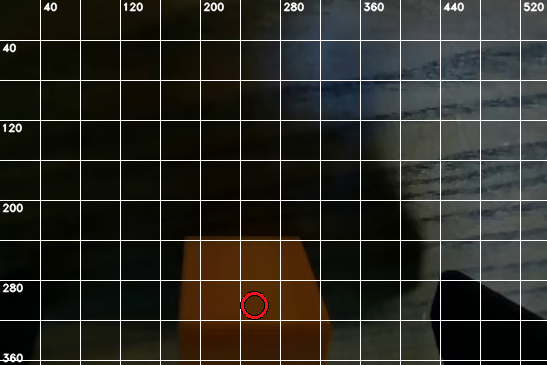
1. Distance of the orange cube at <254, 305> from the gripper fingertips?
I estimate 0.8 inches.
